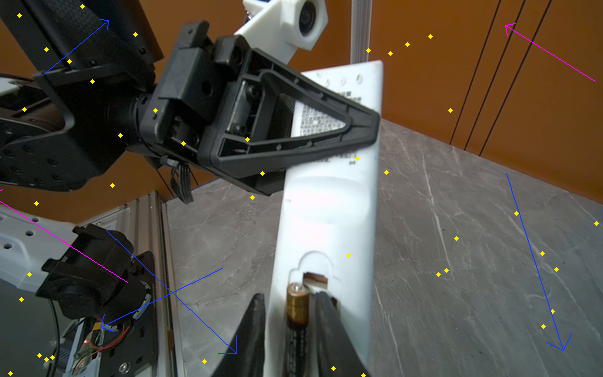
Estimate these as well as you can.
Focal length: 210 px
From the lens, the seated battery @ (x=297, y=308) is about 9 centimetres away.
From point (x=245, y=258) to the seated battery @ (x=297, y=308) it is 33 centimetres.
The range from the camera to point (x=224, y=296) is 35 centimetres.
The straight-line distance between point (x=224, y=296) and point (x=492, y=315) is 38 centimetres.
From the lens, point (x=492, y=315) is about 28 centimetres away.
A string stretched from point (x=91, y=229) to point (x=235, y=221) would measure 23 centimetres.
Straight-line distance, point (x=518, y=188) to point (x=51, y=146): 68 centimetres.
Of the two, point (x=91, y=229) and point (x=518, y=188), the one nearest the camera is point (x=91, y=229).
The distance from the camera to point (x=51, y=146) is 14 centimetres.
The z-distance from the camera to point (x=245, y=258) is 39 centimetres.
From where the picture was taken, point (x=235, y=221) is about 47 centimetres away.
